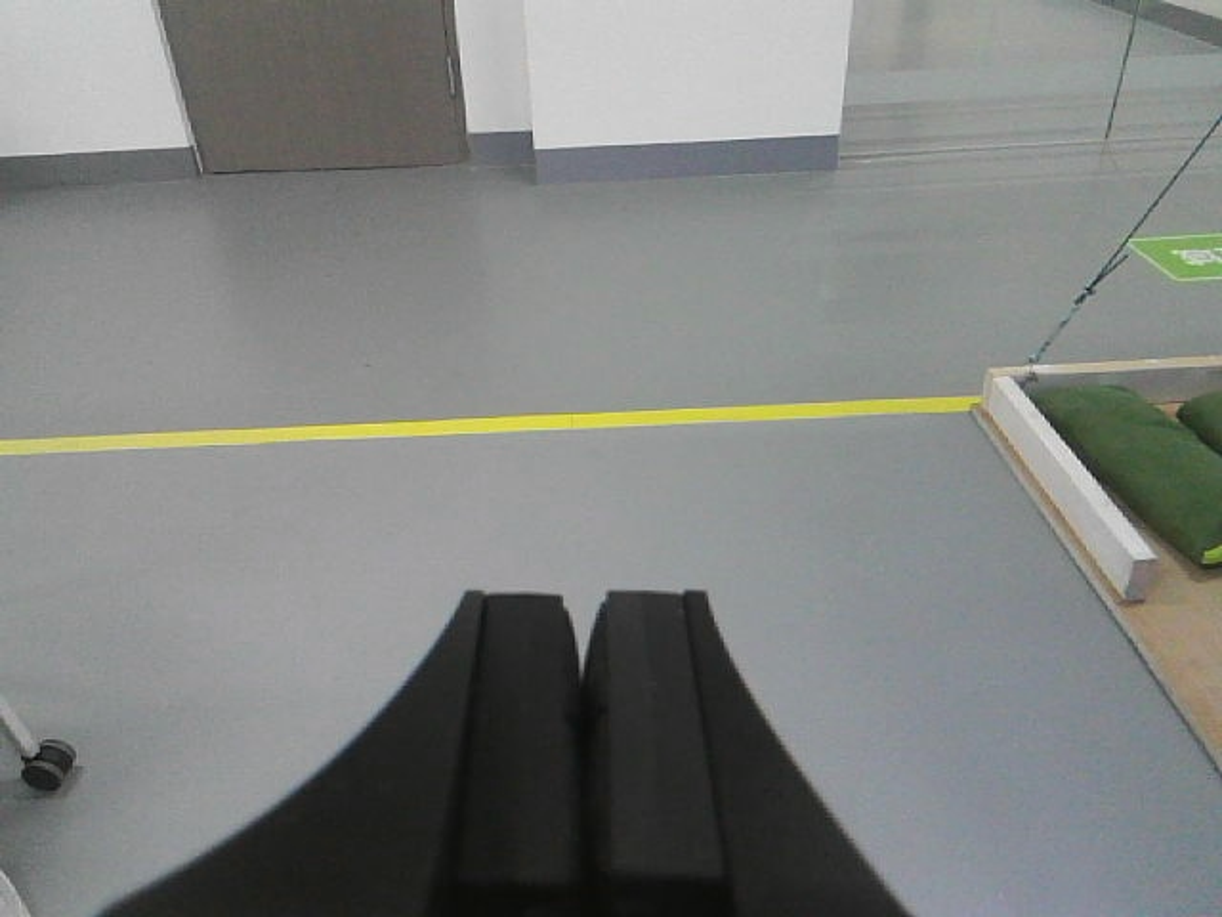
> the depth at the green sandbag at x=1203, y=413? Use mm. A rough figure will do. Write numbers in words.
One thousand six hundred five millimetres
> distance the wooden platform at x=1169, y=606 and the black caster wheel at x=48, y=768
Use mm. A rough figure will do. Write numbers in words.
One thousand four hundred sixty-three millimetres
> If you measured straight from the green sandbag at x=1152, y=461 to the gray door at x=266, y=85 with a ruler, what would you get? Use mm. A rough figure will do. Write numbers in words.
Two thousand seven hundred ninety millimetres
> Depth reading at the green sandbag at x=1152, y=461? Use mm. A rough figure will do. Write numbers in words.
One thousand four hundred fifty-seven millimetres
